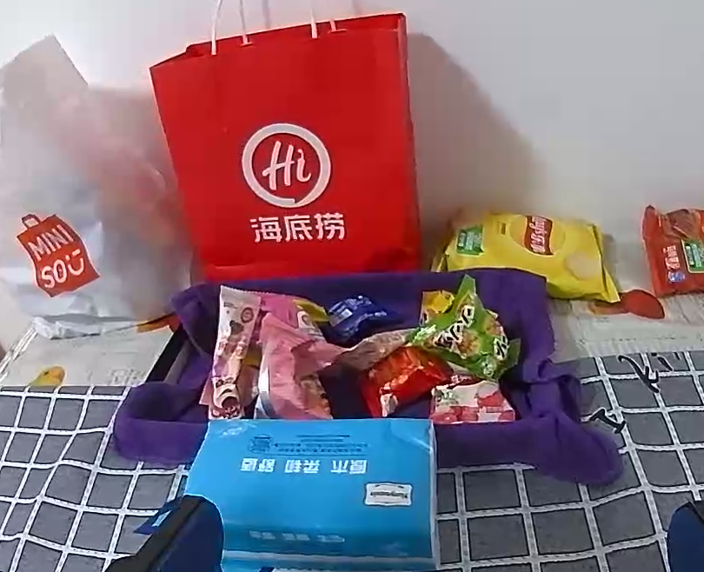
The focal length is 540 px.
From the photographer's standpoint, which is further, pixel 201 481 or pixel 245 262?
pixel 245 262

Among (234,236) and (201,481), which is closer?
(201,481)

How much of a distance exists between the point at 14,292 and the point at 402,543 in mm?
540

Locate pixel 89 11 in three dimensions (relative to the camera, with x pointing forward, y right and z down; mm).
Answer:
(501, -310, -316)

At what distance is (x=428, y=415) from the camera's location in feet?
1.296

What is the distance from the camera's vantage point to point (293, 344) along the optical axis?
383 mm

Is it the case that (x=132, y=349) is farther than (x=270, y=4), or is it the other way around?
(x=132, y=349)

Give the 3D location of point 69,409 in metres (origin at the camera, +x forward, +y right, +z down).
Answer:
(0.455, -0.278, 0.108)

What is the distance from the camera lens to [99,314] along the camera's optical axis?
1.849ft

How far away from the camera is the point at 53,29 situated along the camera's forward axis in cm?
51.3

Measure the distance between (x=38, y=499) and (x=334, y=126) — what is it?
0.404 metres

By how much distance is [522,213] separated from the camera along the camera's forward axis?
0.594 metres

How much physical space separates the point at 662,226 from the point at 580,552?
1.316ft

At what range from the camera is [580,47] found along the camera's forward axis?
481 mm

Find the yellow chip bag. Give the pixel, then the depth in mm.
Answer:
(530,250), 525 mm

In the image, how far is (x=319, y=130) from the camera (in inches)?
18.05

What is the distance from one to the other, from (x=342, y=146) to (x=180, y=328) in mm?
228

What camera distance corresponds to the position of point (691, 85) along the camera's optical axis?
1.559 ft
